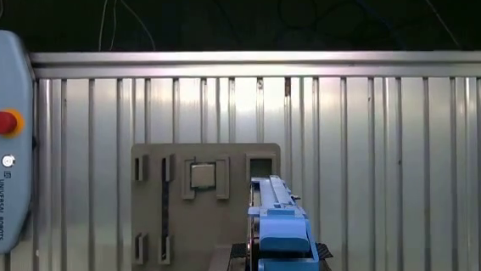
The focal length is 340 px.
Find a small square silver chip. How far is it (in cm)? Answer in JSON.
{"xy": [204, 174], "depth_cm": 46.0}
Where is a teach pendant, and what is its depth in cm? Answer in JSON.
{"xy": [2, 168], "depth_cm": 43.9}
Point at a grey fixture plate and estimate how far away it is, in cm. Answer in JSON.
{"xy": [155, 210], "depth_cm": 46.6}
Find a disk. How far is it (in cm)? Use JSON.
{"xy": [280, 236], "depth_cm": 12.2}
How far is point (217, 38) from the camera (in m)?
1.322
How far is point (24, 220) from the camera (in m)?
0.445
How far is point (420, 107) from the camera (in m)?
0.486
